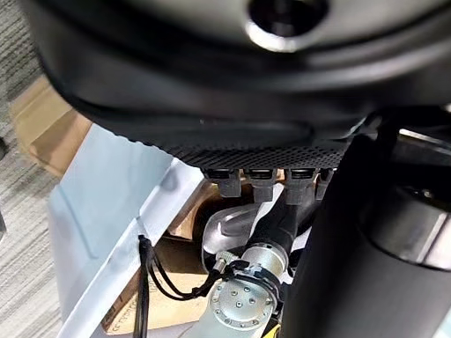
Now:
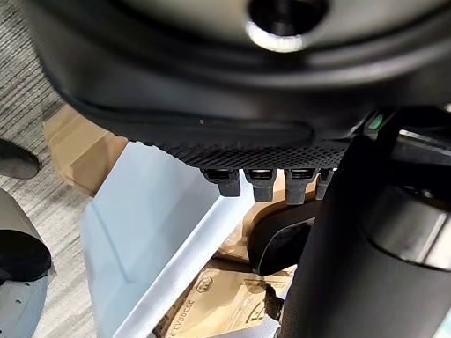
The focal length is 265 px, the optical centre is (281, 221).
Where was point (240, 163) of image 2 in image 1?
on the gripper
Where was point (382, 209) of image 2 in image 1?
on the gripper
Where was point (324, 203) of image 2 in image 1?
on the gripper
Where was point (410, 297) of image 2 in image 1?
on the gripper
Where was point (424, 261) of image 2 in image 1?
on the gripper
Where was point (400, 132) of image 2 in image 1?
on the gripper
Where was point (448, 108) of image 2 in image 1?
on the gripper
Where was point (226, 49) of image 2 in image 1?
on the gripper
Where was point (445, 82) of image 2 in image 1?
on the gripper
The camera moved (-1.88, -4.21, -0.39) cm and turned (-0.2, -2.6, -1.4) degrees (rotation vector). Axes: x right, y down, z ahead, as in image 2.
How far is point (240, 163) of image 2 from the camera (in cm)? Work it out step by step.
Match in image 1: it moves with the camera, so can't triangulate
Estimated depth ≈ 9.6 cm
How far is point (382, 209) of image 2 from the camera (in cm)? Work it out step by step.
Match in image 1: it moves with the camera, so can't triangulate
Estimated depth ≈ 5.6 cm
